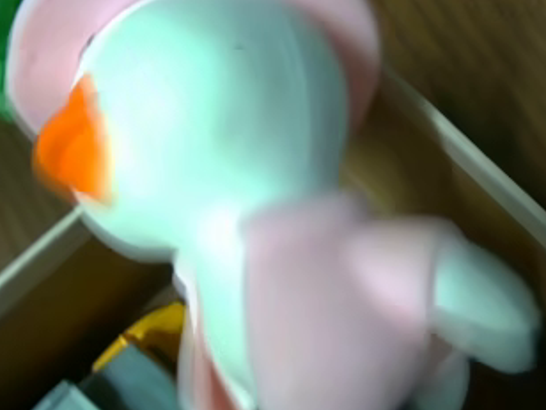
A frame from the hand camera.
pixel (210, 66) distance from lens (centimetres) ... 10
further back: pixel (163, 205) or pixel (479, 109) ... pixel (479, 109)
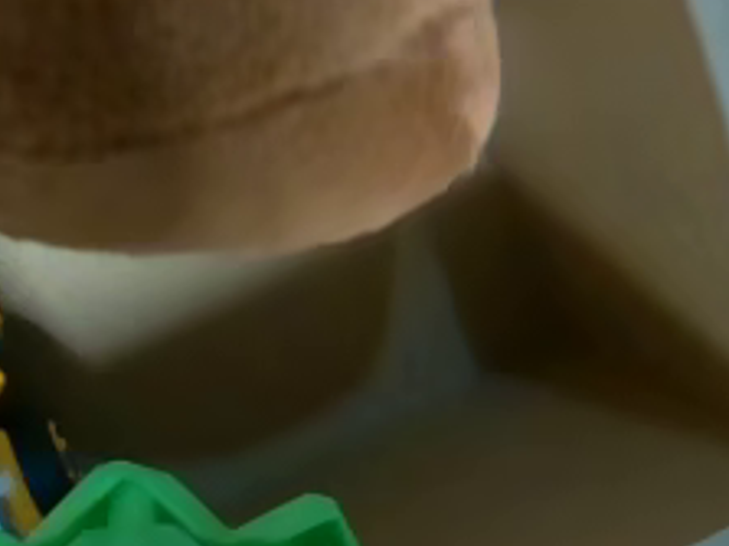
pixel (488, 53) distance from lens (centimetres) ... 15
further back: pixel (67, 89) or pixel (390, 472) ... pixel (390, 472)
